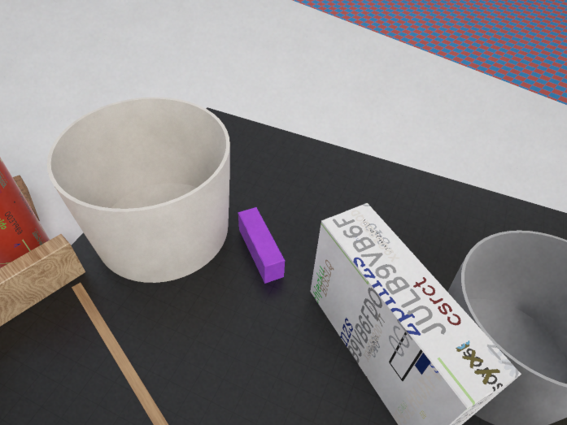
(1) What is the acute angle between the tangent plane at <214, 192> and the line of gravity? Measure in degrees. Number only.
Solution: 4
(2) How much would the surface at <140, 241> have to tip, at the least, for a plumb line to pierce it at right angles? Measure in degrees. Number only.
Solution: 86
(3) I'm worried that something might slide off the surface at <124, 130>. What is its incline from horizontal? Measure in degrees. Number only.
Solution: 86
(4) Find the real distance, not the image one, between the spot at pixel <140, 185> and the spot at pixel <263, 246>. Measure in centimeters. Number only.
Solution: 17.5
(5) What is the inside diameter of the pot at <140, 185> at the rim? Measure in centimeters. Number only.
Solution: 14.6
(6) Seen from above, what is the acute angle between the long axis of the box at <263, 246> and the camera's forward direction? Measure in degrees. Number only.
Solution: 26
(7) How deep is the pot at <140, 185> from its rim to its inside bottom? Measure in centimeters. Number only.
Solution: 10.6
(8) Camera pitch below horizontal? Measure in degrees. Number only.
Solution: 48
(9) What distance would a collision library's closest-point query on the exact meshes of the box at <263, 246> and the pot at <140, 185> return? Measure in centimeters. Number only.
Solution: 1.0
